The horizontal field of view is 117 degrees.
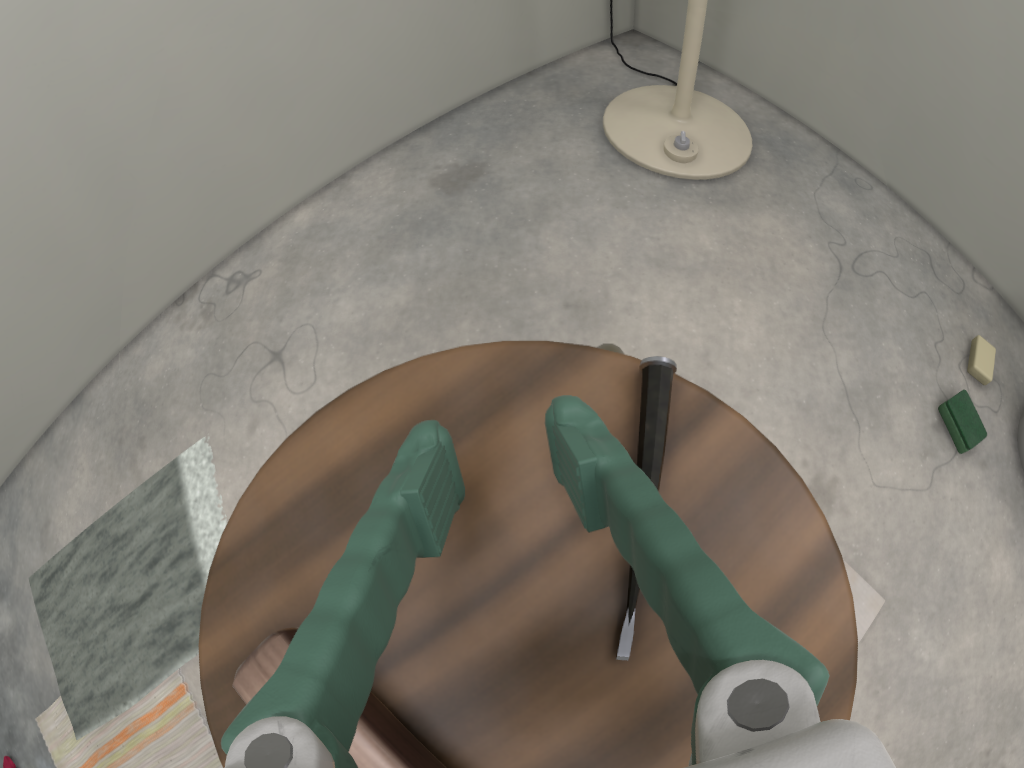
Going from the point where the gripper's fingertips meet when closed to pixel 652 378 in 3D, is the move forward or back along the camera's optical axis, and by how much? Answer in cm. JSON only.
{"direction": "forward", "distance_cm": 4.3}

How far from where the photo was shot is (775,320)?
2.416ft

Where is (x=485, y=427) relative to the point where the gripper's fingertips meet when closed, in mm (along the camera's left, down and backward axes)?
(9, -4, -57)

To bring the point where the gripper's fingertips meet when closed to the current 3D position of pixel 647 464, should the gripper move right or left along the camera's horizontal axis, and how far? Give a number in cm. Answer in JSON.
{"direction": "right", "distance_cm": 6.0}

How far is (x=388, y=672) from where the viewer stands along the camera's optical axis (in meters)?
0.189

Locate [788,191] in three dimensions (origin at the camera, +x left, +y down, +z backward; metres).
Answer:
(-0.553, -0.385, -0.846)

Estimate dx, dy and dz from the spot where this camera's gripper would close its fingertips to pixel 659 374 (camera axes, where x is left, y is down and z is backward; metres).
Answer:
(-0.069, -0.028, -0.043)

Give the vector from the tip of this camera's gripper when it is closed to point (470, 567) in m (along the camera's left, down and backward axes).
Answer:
(0.015, 0.055, -0.030)

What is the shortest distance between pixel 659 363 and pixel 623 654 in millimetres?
127

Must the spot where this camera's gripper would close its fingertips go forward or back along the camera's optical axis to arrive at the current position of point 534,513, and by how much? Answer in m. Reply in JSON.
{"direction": "forward", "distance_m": 0.038}

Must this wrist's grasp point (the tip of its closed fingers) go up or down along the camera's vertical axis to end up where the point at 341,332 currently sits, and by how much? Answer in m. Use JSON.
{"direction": "up", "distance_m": 0.111}

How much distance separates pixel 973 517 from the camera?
558mm

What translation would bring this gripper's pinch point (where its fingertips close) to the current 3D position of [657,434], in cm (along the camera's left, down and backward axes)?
(-6.6, -0.2, -3.4)

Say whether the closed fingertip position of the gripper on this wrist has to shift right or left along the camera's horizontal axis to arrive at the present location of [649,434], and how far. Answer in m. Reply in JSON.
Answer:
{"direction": "right", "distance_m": 0.062}

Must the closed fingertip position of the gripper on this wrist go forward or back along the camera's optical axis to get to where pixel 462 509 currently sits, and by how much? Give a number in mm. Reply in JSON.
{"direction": "forward", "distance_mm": 42}

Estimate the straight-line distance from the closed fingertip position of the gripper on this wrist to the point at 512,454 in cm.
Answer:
5.1

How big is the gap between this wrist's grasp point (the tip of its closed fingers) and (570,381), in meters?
0.074

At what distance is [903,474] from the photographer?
23.98 inches
